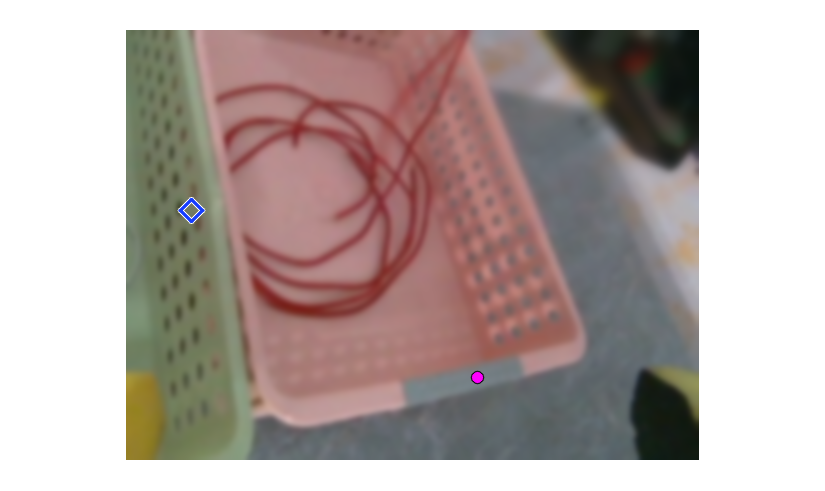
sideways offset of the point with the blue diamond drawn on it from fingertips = Left 9.0 cm.
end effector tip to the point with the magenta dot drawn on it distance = 17.8 cm.
